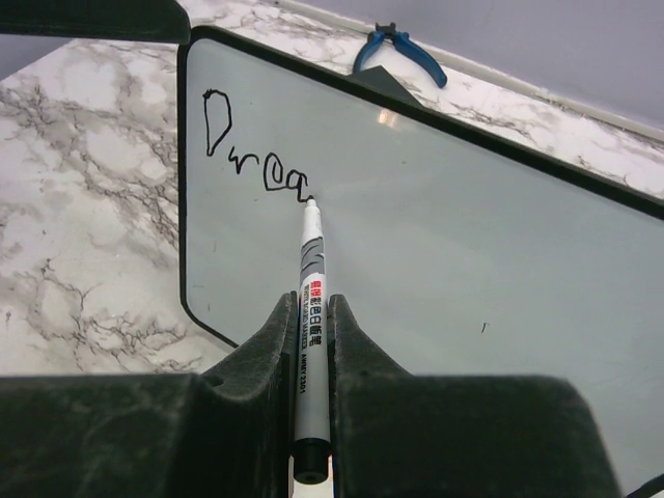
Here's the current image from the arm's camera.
Query: How far away from the viewer does the spot at 545,106 sit?
Result: The camera is separated from the spot at 545,106 by 52.2 centimeters.
Query: How far away from the viewer does the spot at 638,62 sit?
Result: The camera is separated from the spot at 638,62 by 48.5 centimeters.
Query: How far away from the viewer does the spot at 480,98 sit?
Result: The camera is separated from the spot at 480,98 by 52.1 centimeters.
Query: How far away from the viewer does the spot at 98,283 sit?
Result: The camera is separated from the spot at 98,283 by 34.2 centimeters.
